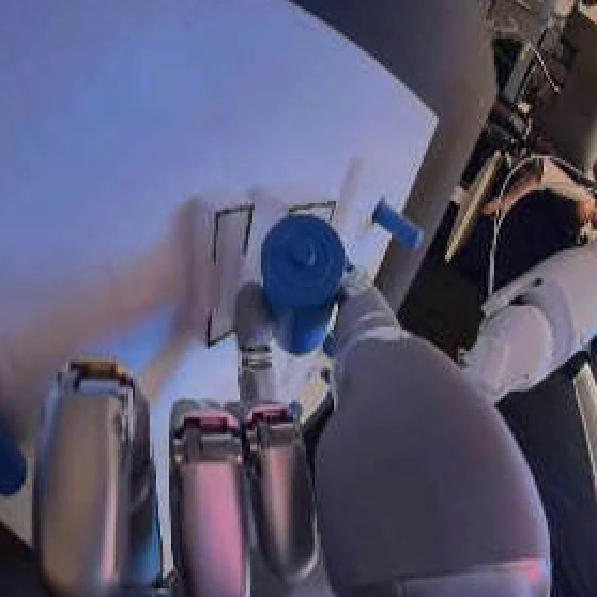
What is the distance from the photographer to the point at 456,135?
38.0cm

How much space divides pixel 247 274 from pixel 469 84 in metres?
0.389

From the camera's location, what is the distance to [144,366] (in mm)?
119

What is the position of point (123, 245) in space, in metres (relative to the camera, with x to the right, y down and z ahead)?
(-0.060, -0.017, 0.090)

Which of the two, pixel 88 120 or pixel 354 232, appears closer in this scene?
pixel 88 120

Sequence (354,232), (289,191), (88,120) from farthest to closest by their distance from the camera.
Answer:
1. (354,232)
2. (289,191)
3. (88,120)

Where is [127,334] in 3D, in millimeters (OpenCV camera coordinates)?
(-69, 9, 105)

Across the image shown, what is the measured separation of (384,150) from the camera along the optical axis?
212 mm

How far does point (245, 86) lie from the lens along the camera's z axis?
0.331 ft

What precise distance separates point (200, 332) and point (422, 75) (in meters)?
0.232

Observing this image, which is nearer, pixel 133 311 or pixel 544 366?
pixel 133 311

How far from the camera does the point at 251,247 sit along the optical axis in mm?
126

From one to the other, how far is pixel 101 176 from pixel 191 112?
34 millimetres

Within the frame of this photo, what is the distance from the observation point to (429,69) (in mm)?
211

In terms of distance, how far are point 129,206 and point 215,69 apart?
0.046 meters

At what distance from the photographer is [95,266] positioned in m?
0.084

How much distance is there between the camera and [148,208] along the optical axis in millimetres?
93

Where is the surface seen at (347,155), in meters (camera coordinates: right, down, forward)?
(0.030, -0.074, 0.177)

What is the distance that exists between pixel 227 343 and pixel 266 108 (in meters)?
0.102

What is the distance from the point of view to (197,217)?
11.2 cm

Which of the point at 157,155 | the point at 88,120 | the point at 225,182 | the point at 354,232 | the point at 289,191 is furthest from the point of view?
the point at 354,232

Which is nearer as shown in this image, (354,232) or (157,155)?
(157,155)
